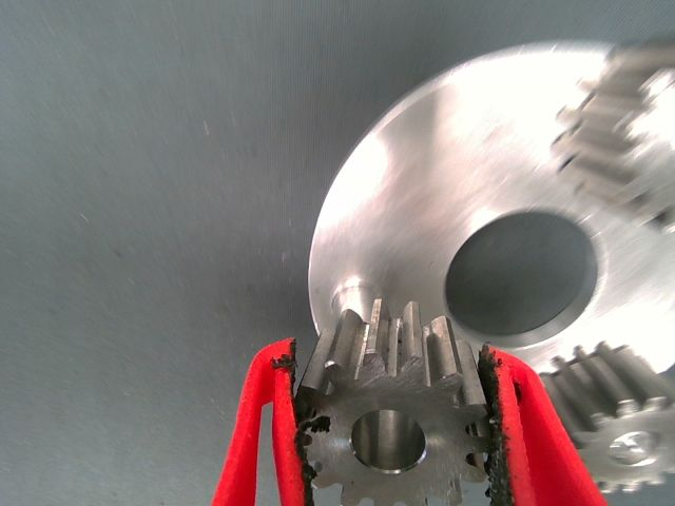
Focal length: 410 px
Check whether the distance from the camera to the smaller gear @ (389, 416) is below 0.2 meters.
yes
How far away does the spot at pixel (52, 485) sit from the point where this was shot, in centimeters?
18.2
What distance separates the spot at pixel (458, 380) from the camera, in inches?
3.0
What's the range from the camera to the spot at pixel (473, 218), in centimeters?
12.7
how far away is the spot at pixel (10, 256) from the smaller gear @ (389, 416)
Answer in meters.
0.136
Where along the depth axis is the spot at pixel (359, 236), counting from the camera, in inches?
5.1
